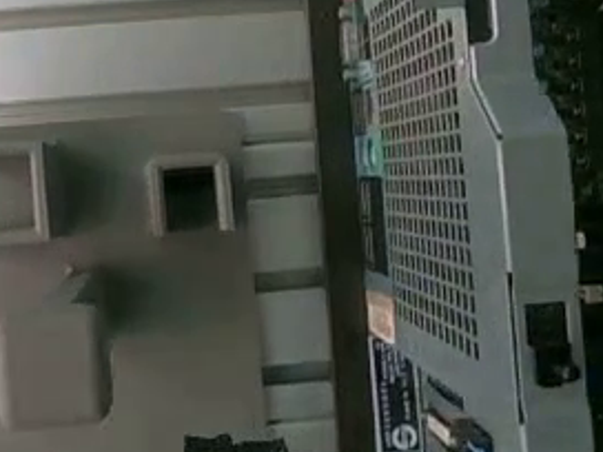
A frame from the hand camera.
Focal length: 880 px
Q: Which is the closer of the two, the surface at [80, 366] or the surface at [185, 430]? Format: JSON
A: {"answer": "surface at [80, 366]"}
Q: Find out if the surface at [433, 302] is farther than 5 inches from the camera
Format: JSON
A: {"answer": true}
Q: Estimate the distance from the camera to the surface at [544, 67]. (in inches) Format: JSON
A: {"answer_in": 15}
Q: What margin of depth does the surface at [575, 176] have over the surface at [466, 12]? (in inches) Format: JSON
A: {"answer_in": 6}
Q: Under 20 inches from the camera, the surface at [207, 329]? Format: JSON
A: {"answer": true}
